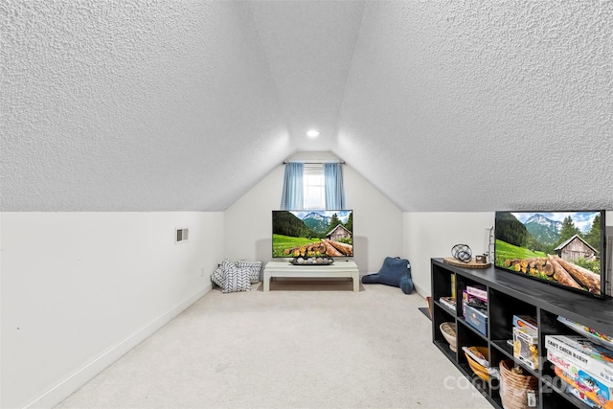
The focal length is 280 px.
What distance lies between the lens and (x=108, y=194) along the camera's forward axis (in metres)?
1.86

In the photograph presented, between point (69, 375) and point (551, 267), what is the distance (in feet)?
9.71

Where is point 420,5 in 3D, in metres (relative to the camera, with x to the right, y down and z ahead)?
(0.45, -0.80, 1.10)

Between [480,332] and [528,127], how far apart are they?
130 centimetres

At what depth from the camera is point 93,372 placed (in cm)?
187

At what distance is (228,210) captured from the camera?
473 cm

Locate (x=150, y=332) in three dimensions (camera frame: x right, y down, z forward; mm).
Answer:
(-1420, 1171, 2518)

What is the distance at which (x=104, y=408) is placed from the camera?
5.21 feet

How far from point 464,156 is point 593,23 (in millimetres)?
1026

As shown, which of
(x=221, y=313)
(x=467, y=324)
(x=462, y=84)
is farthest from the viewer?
(x=221, y=313)

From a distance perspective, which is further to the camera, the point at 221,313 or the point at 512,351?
the point at 221,313

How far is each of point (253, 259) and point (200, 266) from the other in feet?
3.51

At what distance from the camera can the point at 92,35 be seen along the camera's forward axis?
941mm

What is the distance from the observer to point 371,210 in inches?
185

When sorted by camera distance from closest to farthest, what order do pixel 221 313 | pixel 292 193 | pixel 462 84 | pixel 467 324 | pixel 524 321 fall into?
1. pixel 462 84
2. pixel 524 321
3. pixel 467 324
4. pixel 221 313
5. pixel 292 193

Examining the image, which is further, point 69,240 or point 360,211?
point 360,211

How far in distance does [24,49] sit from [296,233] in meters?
3.63

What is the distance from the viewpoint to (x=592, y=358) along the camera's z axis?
1127mm

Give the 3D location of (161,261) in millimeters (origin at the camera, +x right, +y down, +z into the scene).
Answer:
(-1464, 570, 2785)

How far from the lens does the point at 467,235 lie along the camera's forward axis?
2658 mm

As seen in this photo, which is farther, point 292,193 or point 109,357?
point 292,193

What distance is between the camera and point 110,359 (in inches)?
79.7

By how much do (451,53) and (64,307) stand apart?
2.53 m
